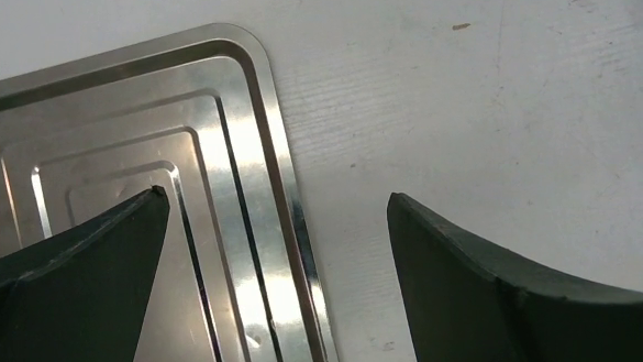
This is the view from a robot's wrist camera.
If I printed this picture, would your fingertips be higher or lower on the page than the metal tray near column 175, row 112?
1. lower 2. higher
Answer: 1
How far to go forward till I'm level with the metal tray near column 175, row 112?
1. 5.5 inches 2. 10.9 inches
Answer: 1
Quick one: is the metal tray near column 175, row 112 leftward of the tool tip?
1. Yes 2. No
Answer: 1
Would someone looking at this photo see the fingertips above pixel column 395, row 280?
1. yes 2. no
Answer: 1
